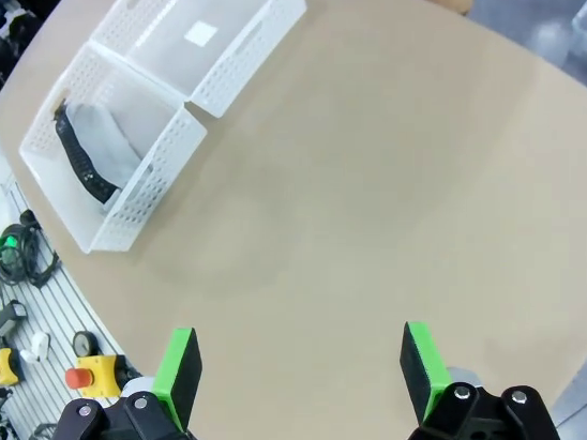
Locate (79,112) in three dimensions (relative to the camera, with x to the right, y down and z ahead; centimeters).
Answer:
(-30.5, -15.4, 48.5)

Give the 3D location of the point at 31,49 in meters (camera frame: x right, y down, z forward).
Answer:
(-0.646, -0.422, 0.740)

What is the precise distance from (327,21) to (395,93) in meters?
0.144

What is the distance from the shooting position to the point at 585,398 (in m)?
0.919

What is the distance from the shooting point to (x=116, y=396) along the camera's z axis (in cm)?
59.7

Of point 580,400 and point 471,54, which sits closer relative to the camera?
point 471,54

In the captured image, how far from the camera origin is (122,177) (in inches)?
19.89

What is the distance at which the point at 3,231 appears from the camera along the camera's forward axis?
779mm

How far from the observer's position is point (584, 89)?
33.2cm

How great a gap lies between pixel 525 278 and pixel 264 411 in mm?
302

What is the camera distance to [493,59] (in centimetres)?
37.5

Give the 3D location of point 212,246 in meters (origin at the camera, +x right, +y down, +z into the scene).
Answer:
(-0.094, 0.031, 0.446)

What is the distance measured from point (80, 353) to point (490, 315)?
0.684 m

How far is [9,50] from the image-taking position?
2.354 metres

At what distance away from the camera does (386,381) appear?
1.151 feet

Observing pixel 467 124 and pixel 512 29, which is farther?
pixel 512 29

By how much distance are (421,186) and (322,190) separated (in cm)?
10.4

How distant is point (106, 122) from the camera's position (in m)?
0.537

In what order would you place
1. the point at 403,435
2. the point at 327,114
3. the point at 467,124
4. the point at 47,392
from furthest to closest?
the point at 47,392
the point at 327,114
the point at 467,124
the point at 403,435

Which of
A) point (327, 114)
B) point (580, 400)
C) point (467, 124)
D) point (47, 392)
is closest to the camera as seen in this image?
point (467, 124)

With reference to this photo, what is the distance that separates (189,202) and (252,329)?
0.570 ft

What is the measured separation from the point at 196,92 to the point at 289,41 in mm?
149

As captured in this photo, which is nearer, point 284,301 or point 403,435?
point 403,435
